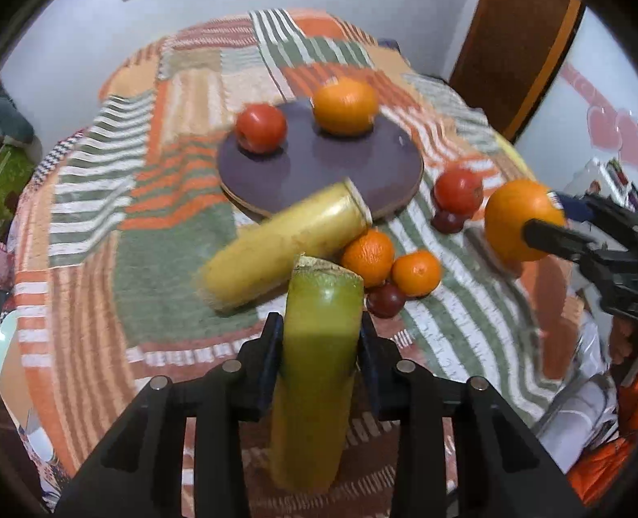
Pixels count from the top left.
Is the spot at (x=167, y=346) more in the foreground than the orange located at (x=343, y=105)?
Yep.

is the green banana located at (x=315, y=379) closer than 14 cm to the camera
Yep.

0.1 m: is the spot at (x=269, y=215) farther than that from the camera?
Yep.

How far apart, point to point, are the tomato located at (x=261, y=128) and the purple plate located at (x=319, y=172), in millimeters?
66 mm.

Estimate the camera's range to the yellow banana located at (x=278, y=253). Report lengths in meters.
0.130 m.

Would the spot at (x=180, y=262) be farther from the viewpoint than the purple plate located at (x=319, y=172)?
Nope.

